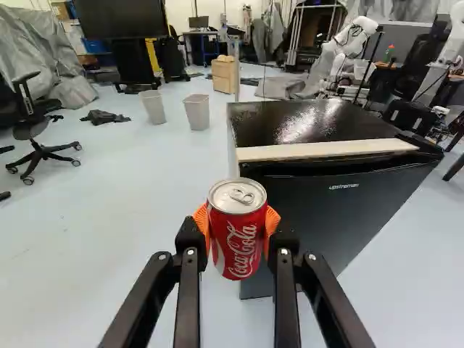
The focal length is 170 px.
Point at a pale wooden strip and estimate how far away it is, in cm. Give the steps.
Location: (313, 150)
Opposite edges: (237, 155), (411, 144)
Size in the image = sqrt((411 - 237)^2 + (155 - 144)^2) = 174 px
True size: about 42.2 cm
Depth = focal length * true size / size in the image = 170 * 42.2 / 174 = 41.2 cm
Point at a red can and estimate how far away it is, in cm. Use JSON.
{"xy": [237, 201], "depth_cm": 16.6}
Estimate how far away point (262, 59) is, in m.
6.83
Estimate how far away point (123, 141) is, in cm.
204.9
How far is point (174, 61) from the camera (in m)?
4.19
